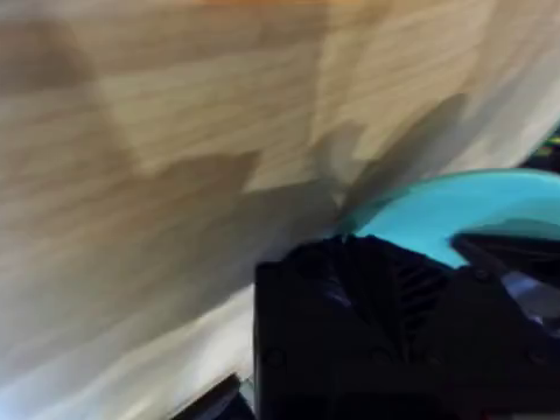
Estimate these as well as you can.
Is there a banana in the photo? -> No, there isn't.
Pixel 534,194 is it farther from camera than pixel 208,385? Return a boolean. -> False
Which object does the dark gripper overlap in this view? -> It overlaps the round, dish-like object on the right.
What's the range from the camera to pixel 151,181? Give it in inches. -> 3 in.
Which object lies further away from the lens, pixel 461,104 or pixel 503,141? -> Pixel 503,141.
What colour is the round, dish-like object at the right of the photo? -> It is teal.
